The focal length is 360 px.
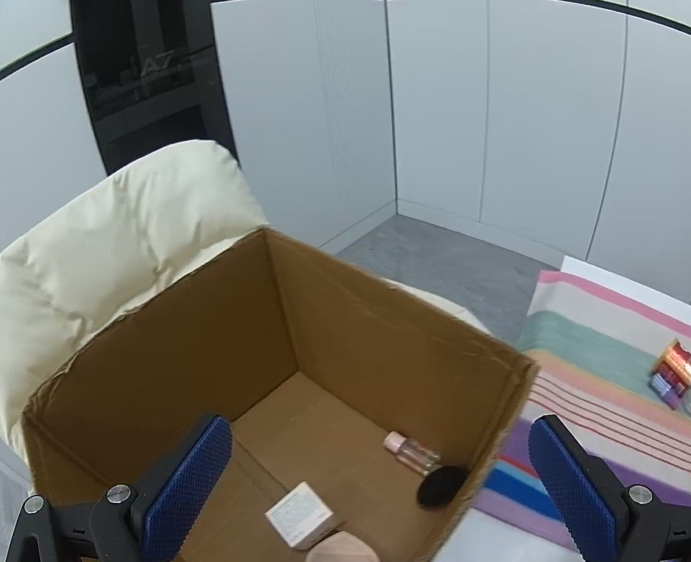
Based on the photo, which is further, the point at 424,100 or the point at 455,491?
the point at 424,100

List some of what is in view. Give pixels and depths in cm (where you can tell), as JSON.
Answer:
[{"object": "cream chair", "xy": [92, 255], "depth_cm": 38.4}, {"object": "cardboard box", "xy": [381, 330], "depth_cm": 29.4}, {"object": "small clear bottle", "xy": [413, 450]}]

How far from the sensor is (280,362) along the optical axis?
432 mm

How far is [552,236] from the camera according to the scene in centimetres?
118.5

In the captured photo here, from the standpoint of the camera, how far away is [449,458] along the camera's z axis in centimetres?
32.2

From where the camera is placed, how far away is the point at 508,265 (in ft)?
4.203

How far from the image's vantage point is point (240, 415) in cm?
40.7

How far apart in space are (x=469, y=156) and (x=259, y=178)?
791mm

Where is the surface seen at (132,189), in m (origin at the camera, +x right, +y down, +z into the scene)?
(-0.305, -0.135, 0.430)

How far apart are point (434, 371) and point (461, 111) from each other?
4.000 feet

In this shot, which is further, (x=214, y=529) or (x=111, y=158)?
(x=111, y=158)

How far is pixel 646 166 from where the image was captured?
78.6 centimetres

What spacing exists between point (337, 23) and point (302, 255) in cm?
111.4

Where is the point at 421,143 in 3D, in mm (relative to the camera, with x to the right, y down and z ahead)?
(305, -584, 1393)

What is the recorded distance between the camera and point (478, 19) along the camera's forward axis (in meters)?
0.922

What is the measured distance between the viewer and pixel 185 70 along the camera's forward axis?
0.748 m

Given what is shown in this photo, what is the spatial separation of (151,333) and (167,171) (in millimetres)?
278

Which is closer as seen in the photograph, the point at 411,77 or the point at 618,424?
the point at 618,424
